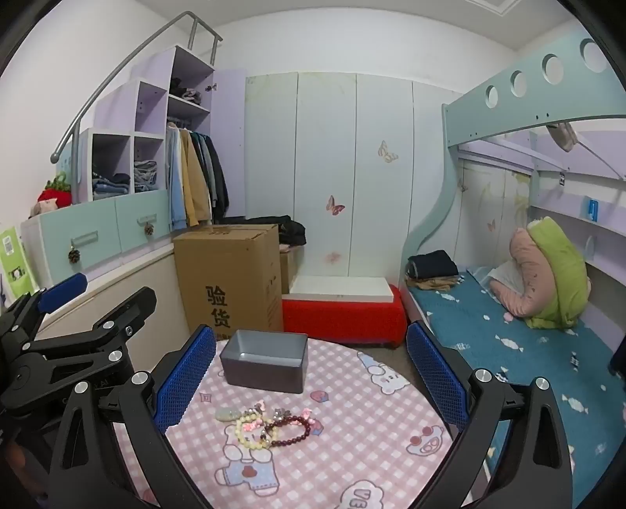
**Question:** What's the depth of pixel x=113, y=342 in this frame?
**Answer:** about 82mm

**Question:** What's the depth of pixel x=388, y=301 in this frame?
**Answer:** about 1418mm

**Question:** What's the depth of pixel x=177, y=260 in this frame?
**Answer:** about 1047mm

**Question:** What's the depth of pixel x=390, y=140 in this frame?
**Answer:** about 1415mm

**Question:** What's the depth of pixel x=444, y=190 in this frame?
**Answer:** about 1439mm

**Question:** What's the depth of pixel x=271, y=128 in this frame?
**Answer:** about 1483mm

